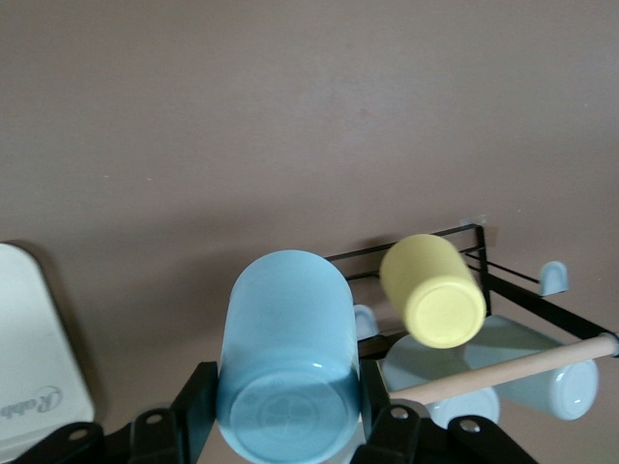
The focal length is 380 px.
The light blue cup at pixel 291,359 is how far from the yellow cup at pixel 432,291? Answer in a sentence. A string stretched from the yellow cup at pixel 432,291 to the light blue cup at pixel 291,359 would measure 15.8 cm.
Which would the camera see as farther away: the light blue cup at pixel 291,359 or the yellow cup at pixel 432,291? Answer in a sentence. Given the light blue cup at pixel 291,359 and the yellow cup at pixel 432,291, the farther one from the lens is the yellow cup.
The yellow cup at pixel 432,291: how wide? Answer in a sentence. The estimated width of the yellow cup at pixel 432,291 is 6.3 cm.
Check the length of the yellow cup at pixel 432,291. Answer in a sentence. In the real world, the longest dimension of the yellow cup at pixel 432,291 is about 9.5 cm.
